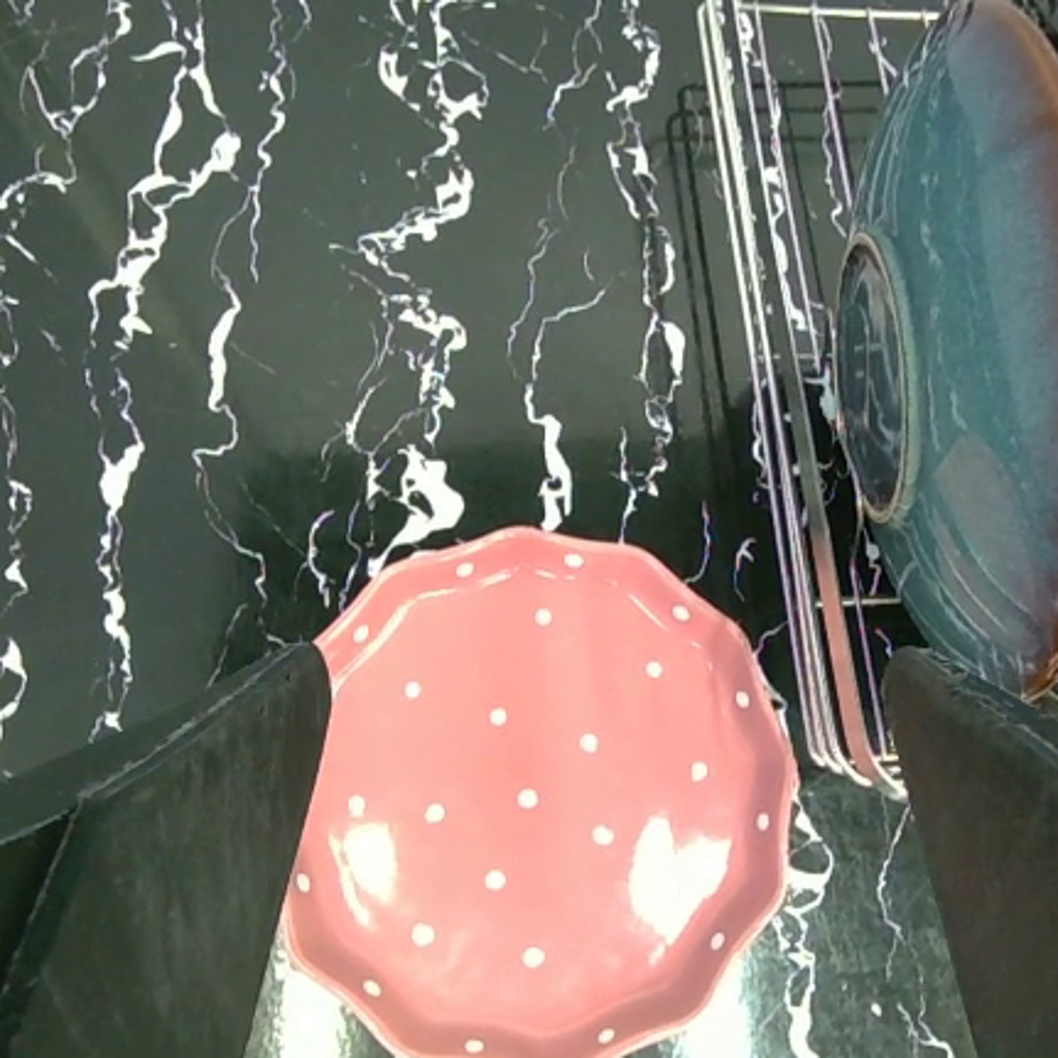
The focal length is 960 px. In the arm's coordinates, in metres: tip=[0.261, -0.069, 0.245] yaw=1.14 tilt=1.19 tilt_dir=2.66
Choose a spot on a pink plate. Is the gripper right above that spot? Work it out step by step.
Pink plate: at (543, 853)
Where the gripper would land: (546, 786)
Offset right in the image ≈ -0.001 m
Offset up in the image ≈ -0.025 m
Image right, in the arm's axes = (cos(yaw), sin(yaw)) = (cos(1.14), sin(1.14)) = (0.418, 0.909)
Image up, in the arm's axes = (-sin(yaw), cos(yaw)) = (-0.909, 0.418)
Move = offset right * image right + offset up * image up = -0.001 * (0.418, 0.909) + (-0.025) * (-0.909, 0.418) = (0.022, -0.011) m
Target = tip + move = (0.261, -0.069) + (0.022, -0.011) = (0.283, -0.080) m
Length of the move = sqrt(0.022^2 + (-0.011)^2) = 0.025 m
Lined up (within 0.02 m)? 0.025 >= 0.02, so no
